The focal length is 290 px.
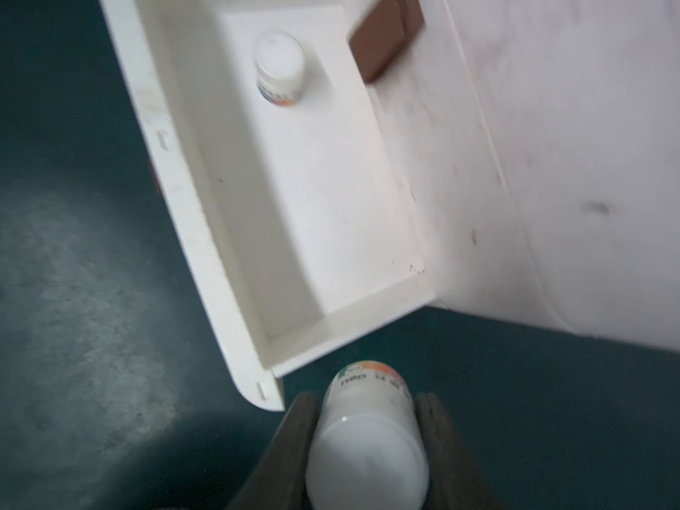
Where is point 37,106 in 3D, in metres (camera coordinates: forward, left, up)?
(0.204, 0.203, 0.094)

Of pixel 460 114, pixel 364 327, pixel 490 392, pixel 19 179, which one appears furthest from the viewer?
pixel 490 392

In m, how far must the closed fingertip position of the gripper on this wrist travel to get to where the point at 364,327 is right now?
0.076

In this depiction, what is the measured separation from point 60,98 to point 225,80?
109mm

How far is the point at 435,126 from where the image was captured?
140 millimetres

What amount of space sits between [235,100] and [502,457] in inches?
14.67

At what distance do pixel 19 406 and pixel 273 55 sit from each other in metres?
0.256

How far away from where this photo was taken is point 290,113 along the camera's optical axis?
23.6 centimetres

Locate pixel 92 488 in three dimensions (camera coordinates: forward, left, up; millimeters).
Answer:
(190, 154, -136)

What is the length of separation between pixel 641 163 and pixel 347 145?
199 millimetres

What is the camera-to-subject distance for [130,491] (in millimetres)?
194

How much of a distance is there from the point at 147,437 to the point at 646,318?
0.884 ft

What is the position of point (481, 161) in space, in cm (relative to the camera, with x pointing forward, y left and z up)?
(12.2, -6.3, 3.8)

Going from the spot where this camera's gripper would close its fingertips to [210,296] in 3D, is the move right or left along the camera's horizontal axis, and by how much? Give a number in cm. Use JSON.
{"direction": "left", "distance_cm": 6.7}

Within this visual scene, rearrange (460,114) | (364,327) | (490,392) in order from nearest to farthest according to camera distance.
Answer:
(460,114) → (364,327) → (490,392)

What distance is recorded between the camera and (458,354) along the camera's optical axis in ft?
0.857

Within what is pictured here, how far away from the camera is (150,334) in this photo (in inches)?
8.10

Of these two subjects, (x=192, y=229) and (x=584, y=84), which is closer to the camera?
(x=584, y=84)

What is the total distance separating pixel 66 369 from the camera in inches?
7.60

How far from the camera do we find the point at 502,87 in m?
0.103

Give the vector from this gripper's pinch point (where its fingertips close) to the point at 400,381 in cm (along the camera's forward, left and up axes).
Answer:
(-0.6, -1.3, 1.2)

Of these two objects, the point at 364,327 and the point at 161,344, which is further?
the point at 161,344

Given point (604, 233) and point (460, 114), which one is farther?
point (460, 114)

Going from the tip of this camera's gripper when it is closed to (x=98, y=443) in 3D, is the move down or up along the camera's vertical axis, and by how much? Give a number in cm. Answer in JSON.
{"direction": "down", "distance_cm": 6.3}

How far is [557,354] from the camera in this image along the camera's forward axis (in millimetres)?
289

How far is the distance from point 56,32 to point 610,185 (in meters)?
0.335

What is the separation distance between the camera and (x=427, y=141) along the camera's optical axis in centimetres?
14.9
